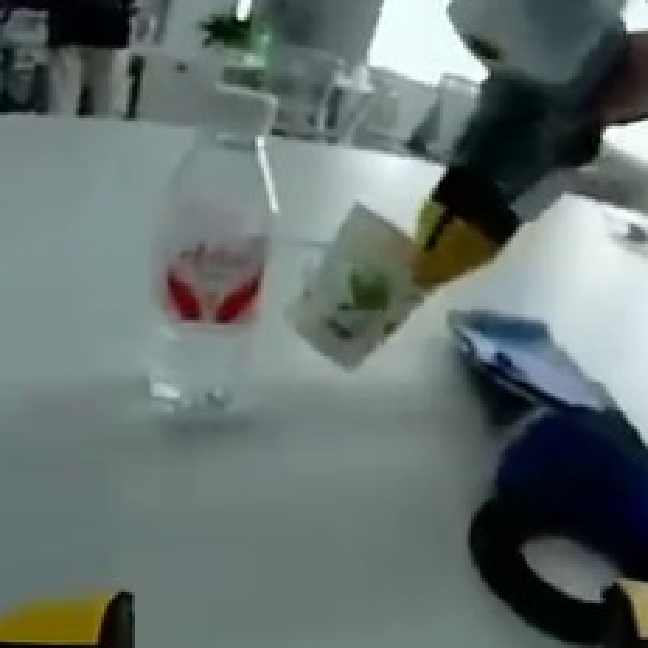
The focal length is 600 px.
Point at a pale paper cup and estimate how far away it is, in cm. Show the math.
Location: (357, 298)
Edges: (323, 355), (400, 232)
Apparent span = √((400 − 323)² + (355 − 232)²) = 145 px
True span ≈ 8.4 cm
Depth = focal length × true span / apparent span = 600 × 8.4 / 145 = 34.8 cm
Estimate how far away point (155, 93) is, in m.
2.891
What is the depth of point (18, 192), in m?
0.565
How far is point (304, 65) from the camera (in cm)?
319.5
